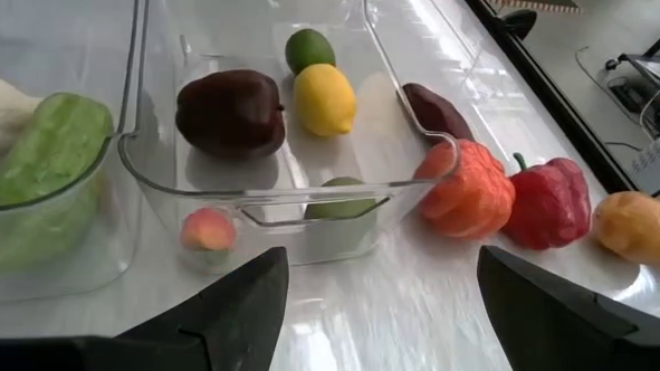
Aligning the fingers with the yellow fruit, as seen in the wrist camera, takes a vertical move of 3.4 cm up.
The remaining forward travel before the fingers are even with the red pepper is 17.3 cm.
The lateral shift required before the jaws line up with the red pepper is 15.2 cm right.
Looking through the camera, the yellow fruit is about 30.2 cm away.
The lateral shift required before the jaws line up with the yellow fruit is 3.0 cm left.
